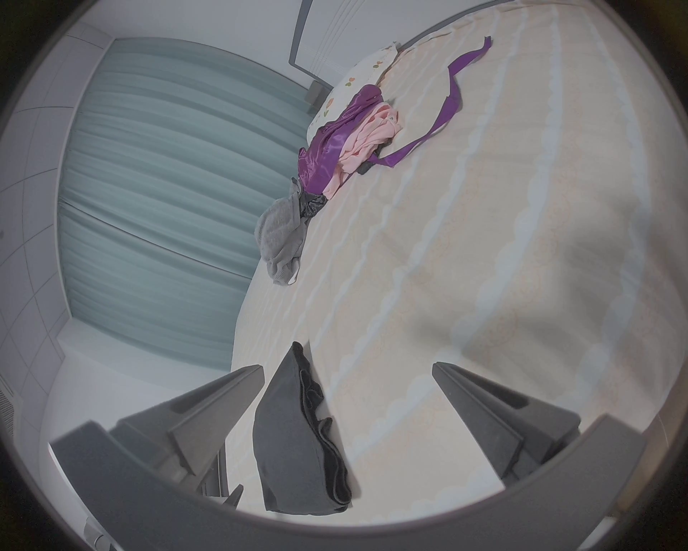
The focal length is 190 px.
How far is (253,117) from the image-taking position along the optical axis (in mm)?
1054

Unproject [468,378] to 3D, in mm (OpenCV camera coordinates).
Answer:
(53, 43, 64)

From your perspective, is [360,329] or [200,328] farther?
[200,328]

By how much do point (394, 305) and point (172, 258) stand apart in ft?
6.46

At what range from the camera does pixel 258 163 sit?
125.1 cm

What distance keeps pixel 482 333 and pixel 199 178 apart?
1.78 m

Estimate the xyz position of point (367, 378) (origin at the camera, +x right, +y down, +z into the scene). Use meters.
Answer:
(0.023, 0.099, 0.164)

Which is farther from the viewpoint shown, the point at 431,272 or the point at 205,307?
the point at 205,307

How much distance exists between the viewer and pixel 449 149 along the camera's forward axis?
16.2 centimetres

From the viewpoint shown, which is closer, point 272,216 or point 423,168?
point 423,168

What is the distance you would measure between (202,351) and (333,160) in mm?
2585

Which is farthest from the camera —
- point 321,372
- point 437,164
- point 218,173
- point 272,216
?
point 218,173

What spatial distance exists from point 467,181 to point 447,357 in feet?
0.49

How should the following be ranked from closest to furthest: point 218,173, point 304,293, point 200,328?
point 304,293
point 218,173
point 200,328

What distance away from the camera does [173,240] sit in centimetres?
125.0

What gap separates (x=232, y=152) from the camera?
1131mm

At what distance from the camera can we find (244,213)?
1.40 meters

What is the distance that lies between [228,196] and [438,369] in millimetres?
1698

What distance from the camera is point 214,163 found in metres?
1.12

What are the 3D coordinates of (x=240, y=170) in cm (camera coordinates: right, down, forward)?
(-80.9, -82.4, 122.5)

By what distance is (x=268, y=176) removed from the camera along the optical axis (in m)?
1.33

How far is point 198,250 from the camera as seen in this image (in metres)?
1.39

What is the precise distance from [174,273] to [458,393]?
2.09 metres
